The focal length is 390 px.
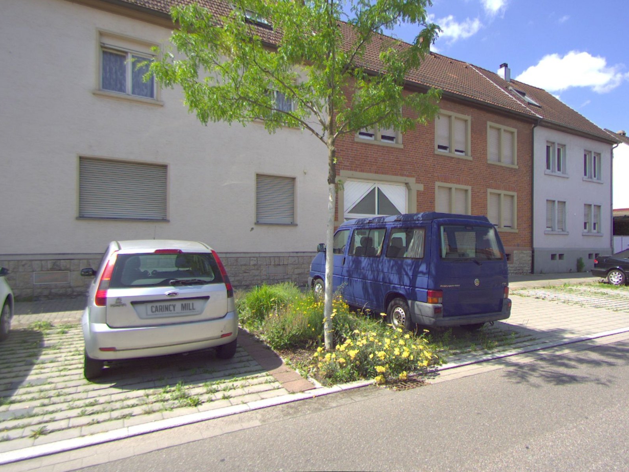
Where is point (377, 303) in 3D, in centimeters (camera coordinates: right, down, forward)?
(109, 112, 664)

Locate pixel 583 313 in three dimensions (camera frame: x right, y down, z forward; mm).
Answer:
(5829, 1618, 7997)

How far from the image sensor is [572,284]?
1312 cm

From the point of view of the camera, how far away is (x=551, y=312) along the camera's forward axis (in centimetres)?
803

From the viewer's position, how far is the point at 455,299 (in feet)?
18.8

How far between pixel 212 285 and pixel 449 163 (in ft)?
44.6

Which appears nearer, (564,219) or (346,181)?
(346,181)

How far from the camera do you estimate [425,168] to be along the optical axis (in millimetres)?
15181

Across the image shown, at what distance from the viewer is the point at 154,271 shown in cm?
439

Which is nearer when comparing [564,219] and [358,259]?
[358,259]

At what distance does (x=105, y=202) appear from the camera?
33.6ft

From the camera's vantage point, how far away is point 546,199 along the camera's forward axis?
1919cm

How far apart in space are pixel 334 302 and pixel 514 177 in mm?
15016

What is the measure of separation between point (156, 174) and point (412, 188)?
907 centimetres

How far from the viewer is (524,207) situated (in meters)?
18.1

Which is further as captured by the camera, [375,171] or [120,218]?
[375,171]

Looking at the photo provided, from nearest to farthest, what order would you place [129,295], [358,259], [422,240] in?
[129,295]
[422,240]
[358,259]

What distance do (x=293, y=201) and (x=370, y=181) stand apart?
331 cm

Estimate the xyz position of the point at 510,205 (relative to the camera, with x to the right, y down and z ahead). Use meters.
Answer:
(9.28, -1.41, 17.73)

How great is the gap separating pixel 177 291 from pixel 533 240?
18.8 metres

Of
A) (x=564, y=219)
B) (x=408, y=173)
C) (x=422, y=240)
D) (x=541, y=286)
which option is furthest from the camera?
(x=564, y=219)

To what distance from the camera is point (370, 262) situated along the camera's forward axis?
22.5 feet

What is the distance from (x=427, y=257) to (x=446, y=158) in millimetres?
11296
